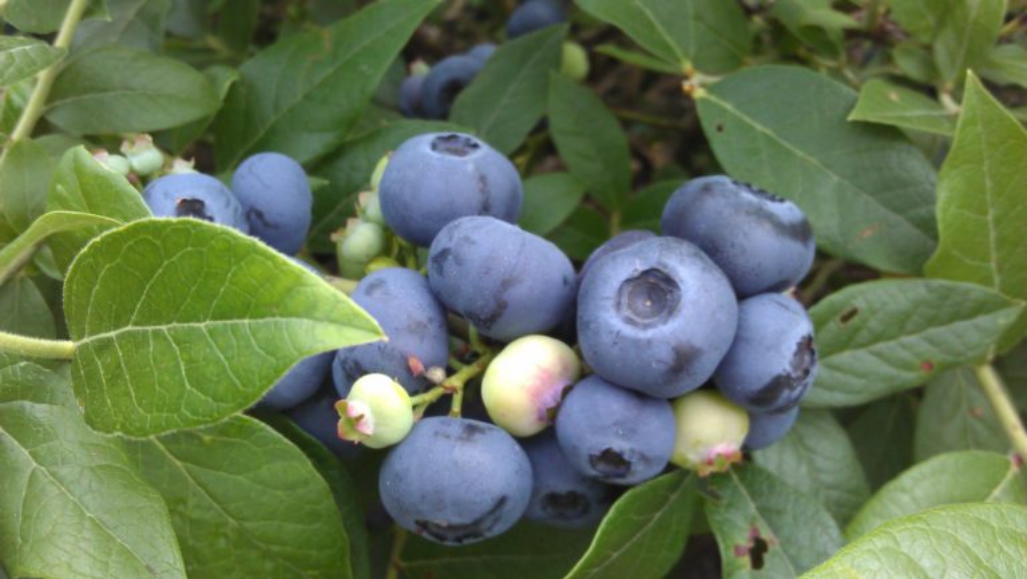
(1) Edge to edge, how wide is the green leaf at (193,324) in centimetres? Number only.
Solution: 1.9
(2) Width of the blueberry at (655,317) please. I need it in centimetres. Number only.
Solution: 1.7
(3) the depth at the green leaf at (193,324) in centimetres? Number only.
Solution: 14.0
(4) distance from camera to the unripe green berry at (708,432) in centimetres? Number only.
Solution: 16.6
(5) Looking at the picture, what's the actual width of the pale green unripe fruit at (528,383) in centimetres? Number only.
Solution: 1.1
